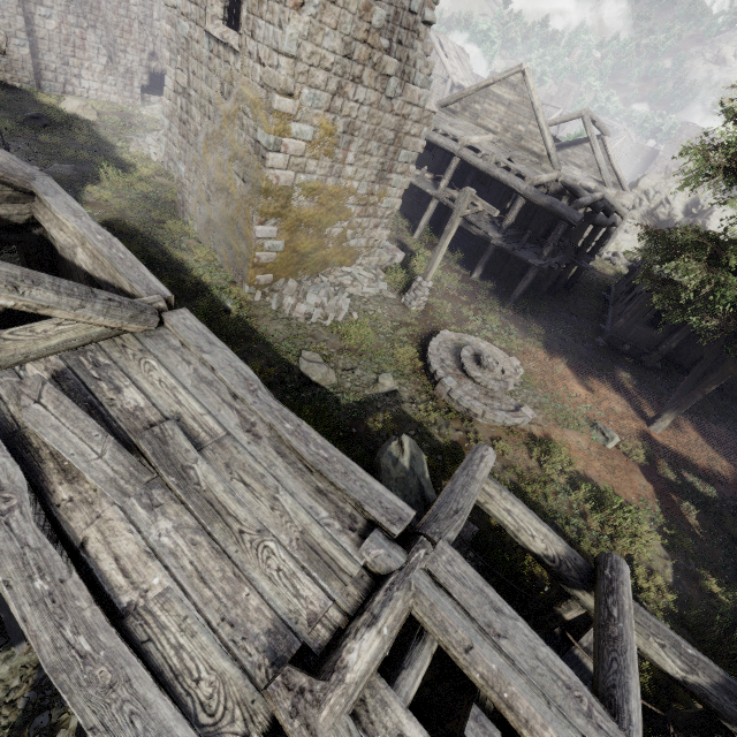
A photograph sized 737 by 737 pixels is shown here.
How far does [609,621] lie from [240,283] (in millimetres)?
12602

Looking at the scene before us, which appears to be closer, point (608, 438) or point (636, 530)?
point (636, 530)

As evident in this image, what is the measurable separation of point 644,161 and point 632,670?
8531 centimetres

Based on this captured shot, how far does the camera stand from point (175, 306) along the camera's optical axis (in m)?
11.0

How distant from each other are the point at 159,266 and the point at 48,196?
5980 millimetres

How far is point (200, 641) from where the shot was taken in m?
2.85

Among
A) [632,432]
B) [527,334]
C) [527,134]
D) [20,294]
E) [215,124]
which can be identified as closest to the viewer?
[20,294]

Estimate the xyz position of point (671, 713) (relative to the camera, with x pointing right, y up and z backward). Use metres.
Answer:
(4.65, -5.28, -5.64)

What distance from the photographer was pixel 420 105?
39.0ft

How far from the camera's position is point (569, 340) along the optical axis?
56.8 ft

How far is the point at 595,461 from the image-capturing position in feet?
37.6

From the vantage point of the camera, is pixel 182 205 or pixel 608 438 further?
pixel 182 205

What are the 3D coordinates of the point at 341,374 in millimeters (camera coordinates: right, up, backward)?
(-804, -188, -10945)

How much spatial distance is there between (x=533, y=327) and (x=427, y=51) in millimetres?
11512

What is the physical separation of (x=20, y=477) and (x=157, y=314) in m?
2.52

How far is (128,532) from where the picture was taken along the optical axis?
10.7 feet

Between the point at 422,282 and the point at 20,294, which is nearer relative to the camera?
the point at 20,294

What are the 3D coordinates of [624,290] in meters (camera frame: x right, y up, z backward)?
(15.03, 4.56, -21.61)

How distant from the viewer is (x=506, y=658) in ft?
10.9

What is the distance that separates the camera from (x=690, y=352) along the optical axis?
61.1 feet

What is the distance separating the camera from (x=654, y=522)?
1017 cm

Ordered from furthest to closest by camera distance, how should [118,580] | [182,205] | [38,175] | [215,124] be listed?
[182,205], [215,124], [38,175], [118,580]

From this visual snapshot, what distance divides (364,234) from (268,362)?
6927mm
